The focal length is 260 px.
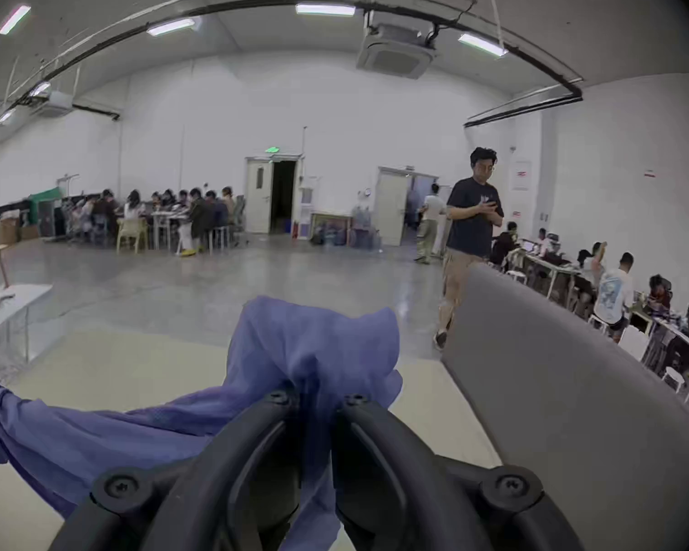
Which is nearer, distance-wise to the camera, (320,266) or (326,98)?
(320,266)

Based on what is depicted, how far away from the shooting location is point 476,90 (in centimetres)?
589.3

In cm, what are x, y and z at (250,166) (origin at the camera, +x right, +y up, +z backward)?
(-244.6, 293.6, -619.8)

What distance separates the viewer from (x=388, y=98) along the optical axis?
5.92 m

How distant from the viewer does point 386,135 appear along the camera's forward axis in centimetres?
625.7

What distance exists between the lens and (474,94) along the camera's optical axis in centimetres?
594.4

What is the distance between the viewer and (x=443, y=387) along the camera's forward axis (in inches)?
39.58

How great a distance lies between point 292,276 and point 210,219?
1.96 metres

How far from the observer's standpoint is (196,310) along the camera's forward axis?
2.38 metres

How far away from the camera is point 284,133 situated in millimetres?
5981

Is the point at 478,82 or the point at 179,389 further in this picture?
the point at 478,82

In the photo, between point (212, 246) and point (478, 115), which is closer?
point (212, 246)

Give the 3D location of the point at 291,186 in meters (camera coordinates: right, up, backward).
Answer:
(-1.434, 2.452, -6.753)

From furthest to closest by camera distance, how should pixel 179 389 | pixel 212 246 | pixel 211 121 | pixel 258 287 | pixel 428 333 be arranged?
1. pixel 211 121
2. pixel 212 246
3. pixel 258 287
4. pixel 428 333
5. pixel 179 389

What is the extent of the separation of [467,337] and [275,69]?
7.59 metres

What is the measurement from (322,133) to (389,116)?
189.0 centimetres

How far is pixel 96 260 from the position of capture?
10.784 ft

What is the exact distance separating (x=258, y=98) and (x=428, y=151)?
15.769 ft

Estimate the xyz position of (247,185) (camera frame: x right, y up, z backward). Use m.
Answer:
(-2.562, 2.427, -6.344)

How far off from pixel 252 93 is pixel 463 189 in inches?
253.88

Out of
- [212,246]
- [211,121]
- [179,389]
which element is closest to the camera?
[179,389]

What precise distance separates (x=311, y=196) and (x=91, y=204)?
5.40 m

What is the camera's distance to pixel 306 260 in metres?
4.85
